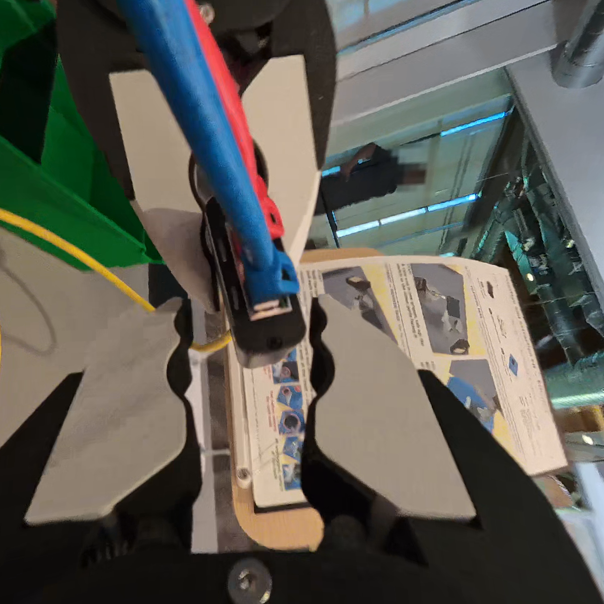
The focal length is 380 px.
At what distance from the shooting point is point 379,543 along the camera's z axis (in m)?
0.067

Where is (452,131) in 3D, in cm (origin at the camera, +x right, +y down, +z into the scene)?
(155.7, -181.8, 441.0)

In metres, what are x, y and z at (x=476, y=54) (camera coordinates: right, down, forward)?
(1.272, -1.861, 3.159)

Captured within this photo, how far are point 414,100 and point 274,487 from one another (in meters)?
3.750

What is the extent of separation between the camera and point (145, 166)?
0.428 ft

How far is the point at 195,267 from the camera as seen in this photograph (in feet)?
0.478

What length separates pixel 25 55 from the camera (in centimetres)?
33.2

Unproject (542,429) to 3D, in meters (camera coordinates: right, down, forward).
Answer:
(0.306, 0.169, 0.528)

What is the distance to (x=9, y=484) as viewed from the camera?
0.193 ft

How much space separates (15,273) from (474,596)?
1.290 ft

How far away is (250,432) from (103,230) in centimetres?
25.6

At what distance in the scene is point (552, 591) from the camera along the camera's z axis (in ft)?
0.183

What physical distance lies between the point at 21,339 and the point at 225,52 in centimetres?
30.1

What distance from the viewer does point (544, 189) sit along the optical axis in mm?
3694

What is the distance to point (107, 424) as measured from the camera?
0.072 meters

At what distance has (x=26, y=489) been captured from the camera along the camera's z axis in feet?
0.191

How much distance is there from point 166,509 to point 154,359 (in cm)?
3.7

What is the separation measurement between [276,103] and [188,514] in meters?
0.526
